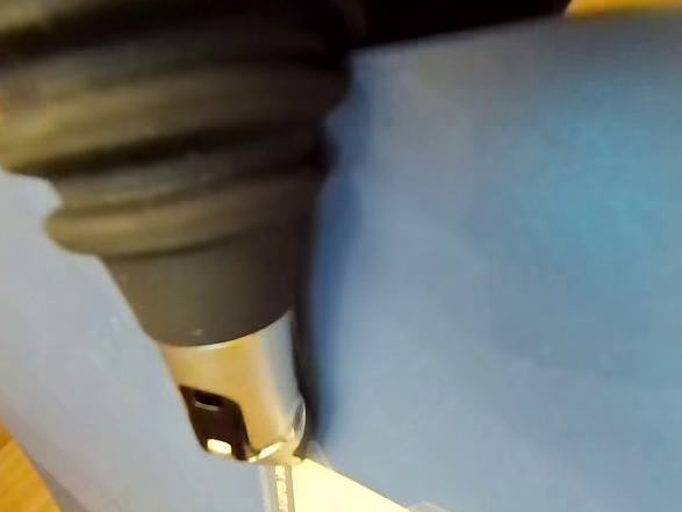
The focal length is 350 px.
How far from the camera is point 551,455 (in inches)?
5.62

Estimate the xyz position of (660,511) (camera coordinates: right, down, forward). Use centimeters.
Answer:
(13.1, 10.4, 13.5)

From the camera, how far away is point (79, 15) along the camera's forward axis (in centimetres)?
8.2

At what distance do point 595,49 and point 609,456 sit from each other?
0.478ft

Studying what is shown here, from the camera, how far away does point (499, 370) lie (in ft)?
0.441

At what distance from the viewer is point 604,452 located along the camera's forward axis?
135 millimetres

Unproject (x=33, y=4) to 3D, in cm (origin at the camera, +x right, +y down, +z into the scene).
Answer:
(-7.3, -5.9, 8.1)

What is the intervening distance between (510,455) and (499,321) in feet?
0.217

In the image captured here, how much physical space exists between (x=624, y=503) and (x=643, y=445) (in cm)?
3.5

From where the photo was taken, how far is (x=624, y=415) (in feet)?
0.414

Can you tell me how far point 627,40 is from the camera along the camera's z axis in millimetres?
83

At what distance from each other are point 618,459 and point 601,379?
1.61 inches

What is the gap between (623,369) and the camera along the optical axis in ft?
0.391

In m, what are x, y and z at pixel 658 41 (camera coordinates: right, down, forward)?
(0.072, -0.049, 0.080)

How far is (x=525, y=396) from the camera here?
13.6 centimetres

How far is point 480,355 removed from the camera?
13.3cm
